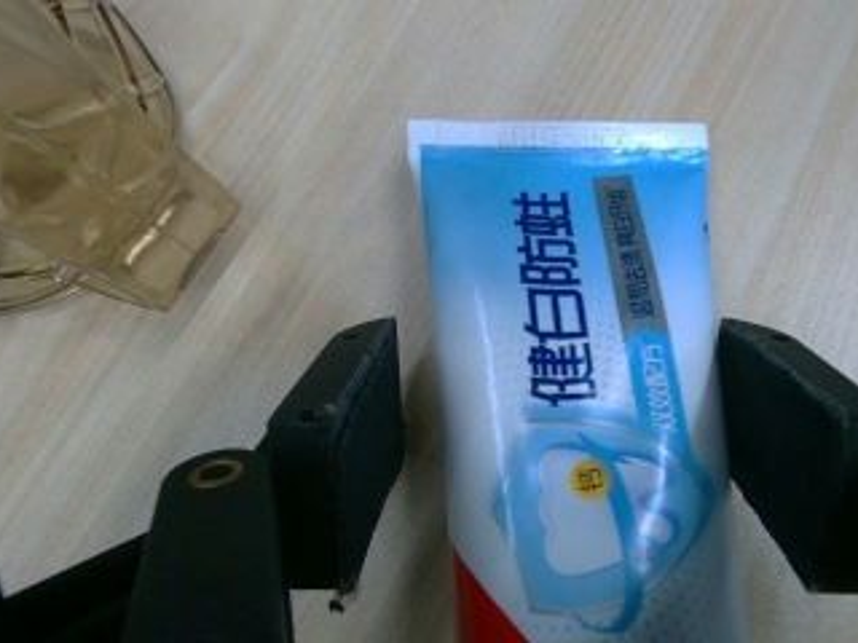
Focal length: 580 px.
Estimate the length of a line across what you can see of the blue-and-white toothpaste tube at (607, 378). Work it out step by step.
Real span ≈ 4.0 cm
Endpoints: (444, 391), (714, 370)
Span in the image = √((714 − 444)² + (391 − 370)²) = 271 px
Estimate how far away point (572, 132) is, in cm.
11.5
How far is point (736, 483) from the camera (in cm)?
8.7
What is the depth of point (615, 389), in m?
0.095
